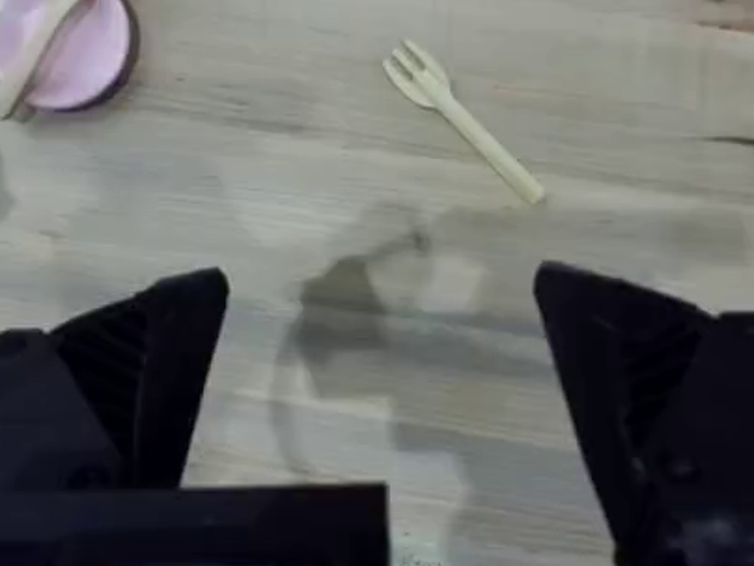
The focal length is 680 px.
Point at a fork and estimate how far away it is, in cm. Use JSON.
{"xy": [465, 118], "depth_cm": 36.3}
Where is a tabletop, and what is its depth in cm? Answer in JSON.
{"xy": [741, 73], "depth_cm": 36.5}
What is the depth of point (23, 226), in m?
0.380
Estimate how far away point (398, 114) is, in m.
0.371
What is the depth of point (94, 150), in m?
0.379
